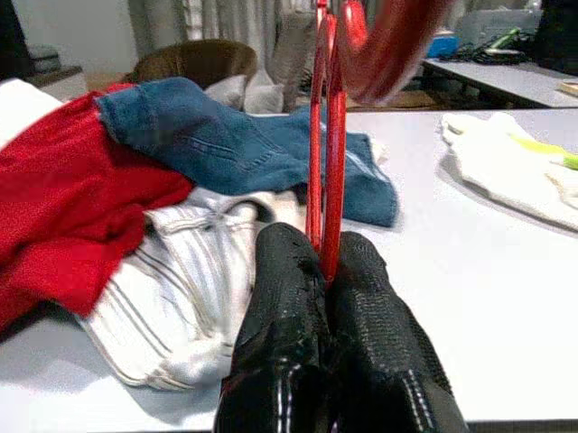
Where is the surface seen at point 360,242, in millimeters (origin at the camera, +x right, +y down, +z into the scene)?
(17, 6, 86)

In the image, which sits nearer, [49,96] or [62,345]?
[62,345]

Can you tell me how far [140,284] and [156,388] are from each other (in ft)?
0.277

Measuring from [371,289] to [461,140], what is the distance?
21.38 inches

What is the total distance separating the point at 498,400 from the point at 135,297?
0.845 feet

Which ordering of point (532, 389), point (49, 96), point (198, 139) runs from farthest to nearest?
point (49, 96) > point (198, 139) > point (532, 389)

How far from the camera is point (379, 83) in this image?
0.056 m

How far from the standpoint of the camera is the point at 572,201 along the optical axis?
0.406 metres

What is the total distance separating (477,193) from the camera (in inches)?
18.35

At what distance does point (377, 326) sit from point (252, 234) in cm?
23.8

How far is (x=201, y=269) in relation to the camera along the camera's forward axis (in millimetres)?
285

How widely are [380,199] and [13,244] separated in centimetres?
33.5

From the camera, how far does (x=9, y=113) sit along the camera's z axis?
0.375 metres

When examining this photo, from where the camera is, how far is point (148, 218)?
32.1 centimetres

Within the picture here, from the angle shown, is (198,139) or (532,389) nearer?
(532,389)

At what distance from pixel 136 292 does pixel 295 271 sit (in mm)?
244

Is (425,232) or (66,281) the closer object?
(66,281)

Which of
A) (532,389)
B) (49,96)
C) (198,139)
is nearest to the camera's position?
(532,389)

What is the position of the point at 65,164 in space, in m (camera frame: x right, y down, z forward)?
(-0.188, -0.043, 0.305)

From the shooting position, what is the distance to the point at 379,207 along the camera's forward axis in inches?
15.83

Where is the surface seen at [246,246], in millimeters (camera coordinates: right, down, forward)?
(-33, 24, 282)

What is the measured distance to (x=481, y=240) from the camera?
375mm

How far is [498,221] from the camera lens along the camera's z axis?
0.407m
